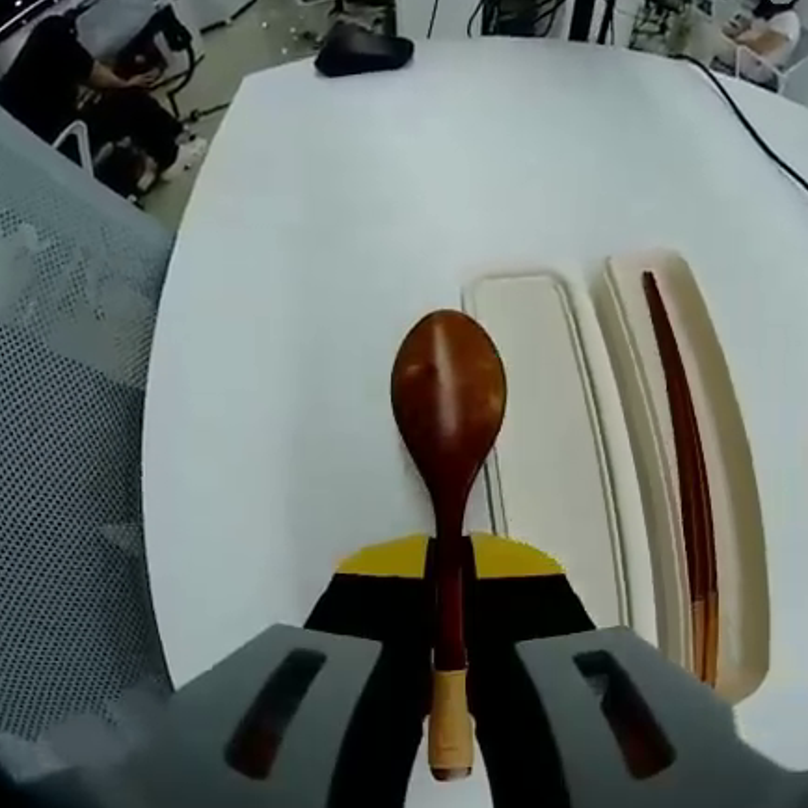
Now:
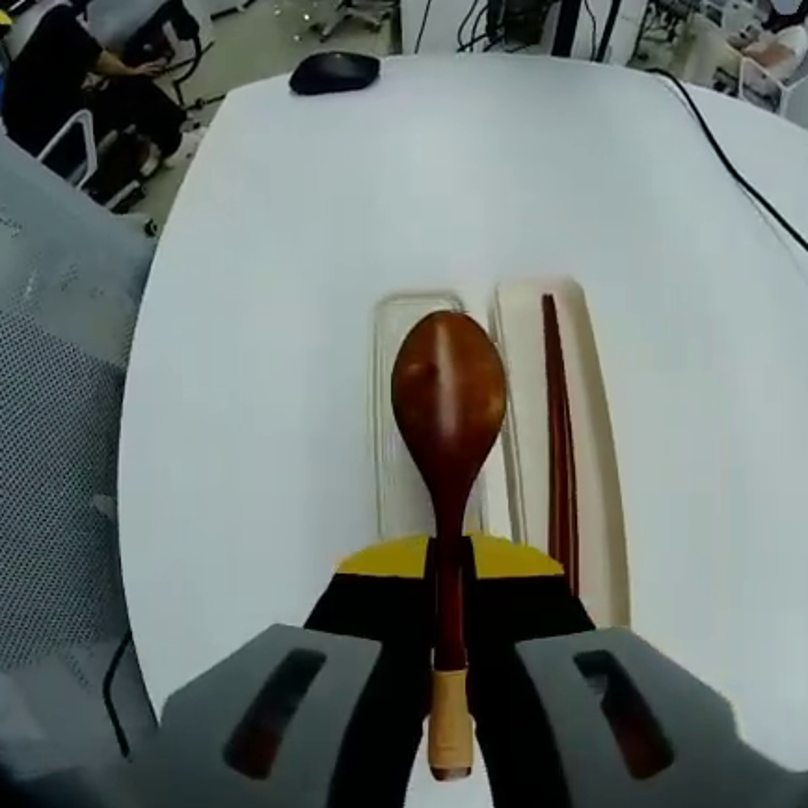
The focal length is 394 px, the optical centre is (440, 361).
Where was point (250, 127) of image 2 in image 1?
[274, 111]
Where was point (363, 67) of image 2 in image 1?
[394, 46]
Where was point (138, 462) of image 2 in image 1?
[175, 492]
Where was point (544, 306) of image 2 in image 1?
[645, 283]
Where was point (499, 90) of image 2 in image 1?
[538, 71]
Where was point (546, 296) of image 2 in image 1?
[646, 274]
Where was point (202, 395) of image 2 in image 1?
[255, 403]
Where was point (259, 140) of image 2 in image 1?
[288, 122]
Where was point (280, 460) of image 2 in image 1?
[370, 475]
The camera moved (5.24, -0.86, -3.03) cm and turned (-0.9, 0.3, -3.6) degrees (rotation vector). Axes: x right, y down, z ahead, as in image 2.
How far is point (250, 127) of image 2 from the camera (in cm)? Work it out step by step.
Match in image 1: (274, 111)
Lens distortion: too large to triangulate
Depth ≈ 31.4 cm
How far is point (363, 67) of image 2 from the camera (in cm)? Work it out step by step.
Match in image 1: (394, 46)
Lens distortion: too large to triangulate
Depth ≈ 32.2 cm
